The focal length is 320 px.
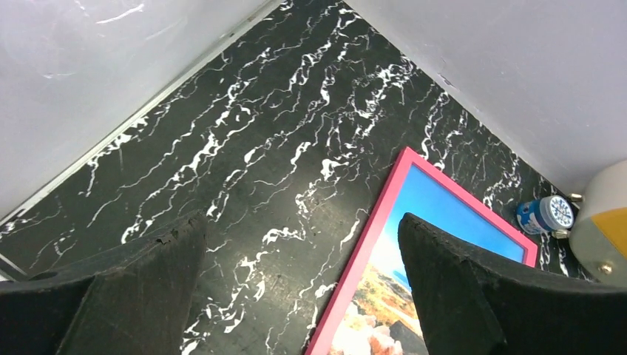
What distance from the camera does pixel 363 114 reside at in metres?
0.594

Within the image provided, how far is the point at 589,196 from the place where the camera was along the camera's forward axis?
2.107ft

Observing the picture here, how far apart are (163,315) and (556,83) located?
29.69 inches

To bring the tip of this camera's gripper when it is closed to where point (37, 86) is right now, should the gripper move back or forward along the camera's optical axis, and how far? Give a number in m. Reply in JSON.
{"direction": "forward", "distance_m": 0.150}

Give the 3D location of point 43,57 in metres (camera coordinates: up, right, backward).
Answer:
(0.111, -0.238, -0.285)

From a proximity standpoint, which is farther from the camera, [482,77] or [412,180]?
[482,77]

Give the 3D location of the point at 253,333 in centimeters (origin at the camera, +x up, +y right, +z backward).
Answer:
(-19.7, -7.0, -41.1)

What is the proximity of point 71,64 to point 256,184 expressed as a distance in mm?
258

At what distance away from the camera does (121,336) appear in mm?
81

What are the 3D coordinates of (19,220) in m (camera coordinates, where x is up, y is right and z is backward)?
(-0.045, -0.331, -0.363)

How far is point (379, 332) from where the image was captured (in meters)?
0.461

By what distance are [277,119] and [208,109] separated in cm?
11.0

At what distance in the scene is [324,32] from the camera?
0.625 m

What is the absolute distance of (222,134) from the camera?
482 millimetres

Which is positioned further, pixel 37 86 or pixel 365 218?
pixel 365 218

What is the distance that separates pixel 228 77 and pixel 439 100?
44.4 cm

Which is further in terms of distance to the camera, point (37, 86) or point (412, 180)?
point (412, 180)

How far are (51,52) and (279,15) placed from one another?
409 mm

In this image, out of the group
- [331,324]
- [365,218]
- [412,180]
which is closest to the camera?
[331,324]

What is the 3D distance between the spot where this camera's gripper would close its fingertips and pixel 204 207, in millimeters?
322

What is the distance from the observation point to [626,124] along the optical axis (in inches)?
23.12

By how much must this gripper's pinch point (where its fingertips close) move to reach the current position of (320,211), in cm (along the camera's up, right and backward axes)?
(-3.0, 2.2, -35.0)

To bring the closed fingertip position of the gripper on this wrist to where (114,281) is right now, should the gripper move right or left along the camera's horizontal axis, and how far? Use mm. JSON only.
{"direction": "left", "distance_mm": 45}

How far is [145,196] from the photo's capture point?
1.370 feet

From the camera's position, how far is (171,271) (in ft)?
0.358

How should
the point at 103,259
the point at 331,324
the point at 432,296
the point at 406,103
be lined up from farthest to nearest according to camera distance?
1. the point at 406,103
2. the point at 331,324
3. the point at 432,296
4. the point at 103,259

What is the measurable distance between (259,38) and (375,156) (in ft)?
0.964
